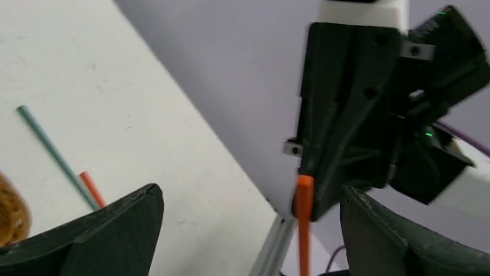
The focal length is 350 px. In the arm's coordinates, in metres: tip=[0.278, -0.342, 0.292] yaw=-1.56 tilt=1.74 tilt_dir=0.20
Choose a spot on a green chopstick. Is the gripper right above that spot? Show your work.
Green chopstick: pixel (56, 158)
Spot straight below the gripper: below the image
Gap right in the image ≈ -0.049 m
Gap up in the image ≈ 0.204 m
Image right, in the arm's axes = (cos(yaw), sin(yaw)) = (cos(-1.56), sin(-1.56)) = (0.011, -1.000)
Image up, in the arm's axes = (-sin(yaw), cos(yaw)) = (1.000, 0.011)
Move = gap right × image right + gap up × image up = -0.049 × (0.011, -1.000) + 0.204 × (1.000, 0.011) = (0.203, 0.051) m
New position = tip + move = (0.278, -0.342) + (0.203, 0.051) = (0.481, -0.291) m
Length of the move = √(0.203² + 0.051²) = 0.209 m
Lined up (within 0.02 m)? 0.209 ≥ 0.02, so no
